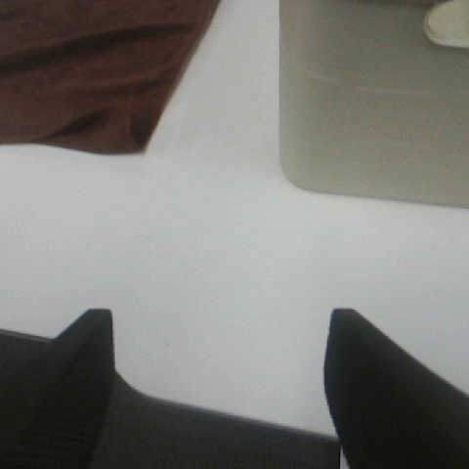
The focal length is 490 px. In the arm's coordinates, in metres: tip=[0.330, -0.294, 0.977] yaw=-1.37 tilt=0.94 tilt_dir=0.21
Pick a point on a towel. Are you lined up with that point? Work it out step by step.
Towel: at (53, 68)
Where the gripper would land if lowered straight down: (214, 461)
Offset right in the image: about -0.157 m
Offset up in the image: about 0.344 m
Image right, in the arm's axes = (cos(yaw), sin(yaw)) = (cos(-1.37), sin(-1.37)) = (0.199, -0.980)
Image up, in the arm's axes = (-sin(yaw), cos(yaw)) = (0.980, 0.199)
Move = offset right * image right + offset up * image up = -0.157 * (0.199, -0.980) + 0.344 * (0.980, 0.199) = (0.306, 0.222) m
Target = tip + move = (0.330, -0.294) + (0.306, 0.222) = (0.636, -0.072) m
Length of the move = sqrt(0.306^2 + 0.222^2) = 0.378 m
Lined up (within 0.02 m)? 0.378 >= 0.02, so no
